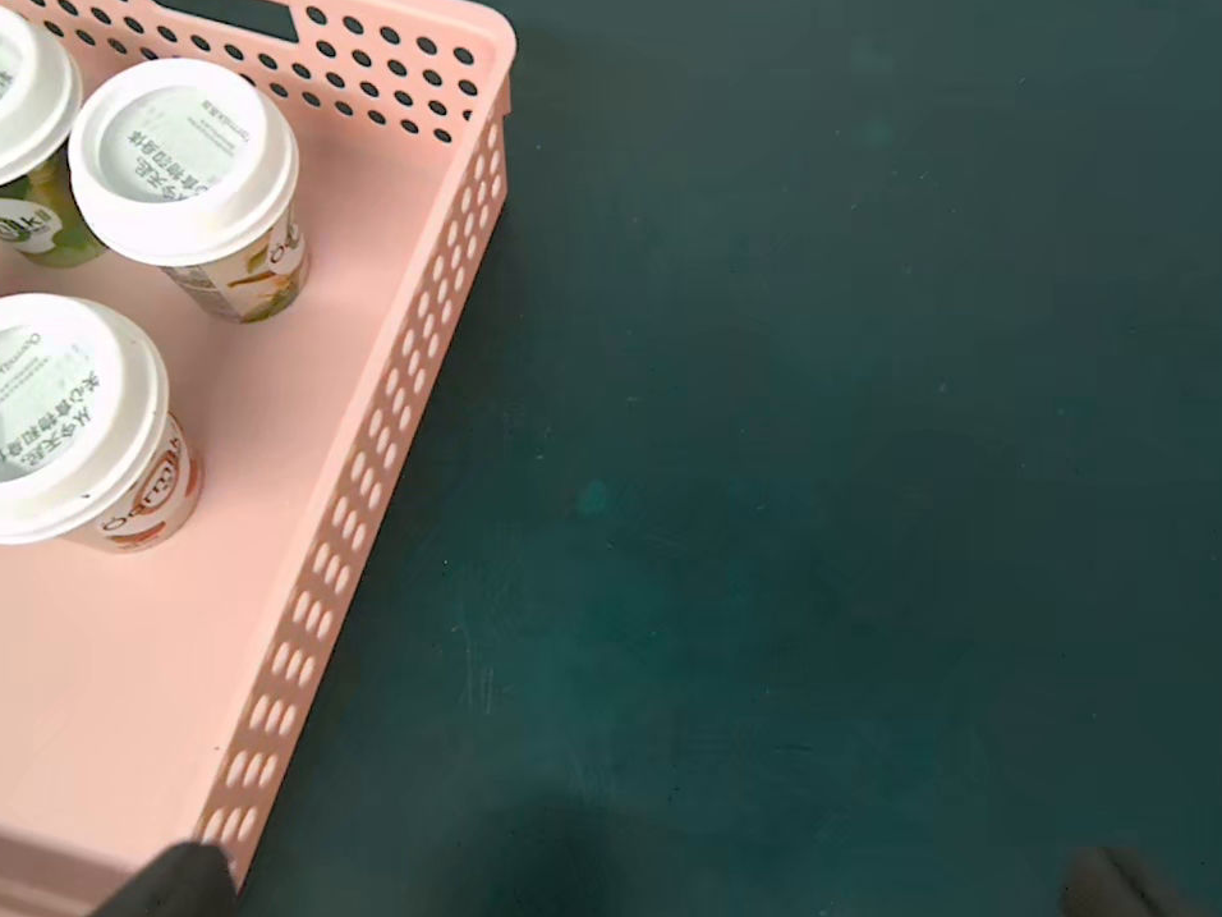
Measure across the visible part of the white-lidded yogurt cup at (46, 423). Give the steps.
Real span ≈ 7.1 cm
Edges: (40, 541), (54, 295)
Apparent span = √((54 - 40)² + (541 - 295)²) = 246 px
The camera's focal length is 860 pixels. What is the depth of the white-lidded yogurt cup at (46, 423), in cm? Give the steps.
Depth = focal length · real span / apparent span = 860 · 7.1 / 246 = 24.8 cm
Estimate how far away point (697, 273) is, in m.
0.387
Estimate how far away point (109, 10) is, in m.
0.355
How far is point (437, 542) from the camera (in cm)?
33.1
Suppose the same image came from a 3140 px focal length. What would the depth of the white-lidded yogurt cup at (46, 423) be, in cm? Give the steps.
Depth = focal length · real span / apparent span = 3140 · 7.1 / 246 = 90.6 cm
